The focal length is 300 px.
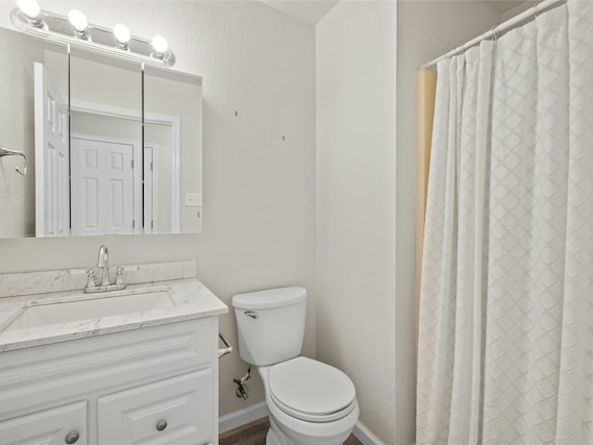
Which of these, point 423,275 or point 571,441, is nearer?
point 571,441

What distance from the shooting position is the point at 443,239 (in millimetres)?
1299

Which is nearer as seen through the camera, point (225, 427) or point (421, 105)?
point (421, 105)

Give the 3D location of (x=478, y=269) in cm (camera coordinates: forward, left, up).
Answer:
(117, -71, -18)

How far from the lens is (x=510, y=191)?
1102 millimetres

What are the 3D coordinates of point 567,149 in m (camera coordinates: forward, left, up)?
(1.00, -0.89, 0.24)

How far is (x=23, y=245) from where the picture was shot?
124 centimetres

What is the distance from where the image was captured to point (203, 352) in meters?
1.09

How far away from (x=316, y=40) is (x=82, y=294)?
1.95 m

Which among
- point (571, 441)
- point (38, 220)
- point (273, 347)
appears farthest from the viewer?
point (273, 347)

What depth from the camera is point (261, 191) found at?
1.77 meters

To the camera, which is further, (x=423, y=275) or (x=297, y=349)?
(x=297, y=349)

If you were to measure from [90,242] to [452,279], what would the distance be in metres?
1.64

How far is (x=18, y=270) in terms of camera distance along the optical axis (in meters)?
1.23

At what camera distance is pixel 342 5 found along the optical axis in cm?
170

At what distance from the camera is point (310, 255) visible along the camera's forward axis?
6.45ft

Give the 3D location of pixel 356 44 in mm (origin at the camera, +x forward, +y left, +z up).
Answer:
(1605, -322, 955)

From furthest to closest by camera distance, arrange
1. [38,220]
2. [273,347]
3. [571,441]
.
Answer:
1. [273,347]
2. [38,220]
3. [571,441]

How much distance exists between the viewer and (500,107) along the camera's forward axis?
1129mm

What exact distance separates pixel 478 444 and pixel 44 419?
1.55 meters

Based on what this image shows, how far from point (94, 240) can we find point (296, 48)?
1.59 m

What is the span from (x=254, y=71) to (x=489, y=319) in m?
1.69

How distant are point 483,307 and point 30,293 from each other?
187cm
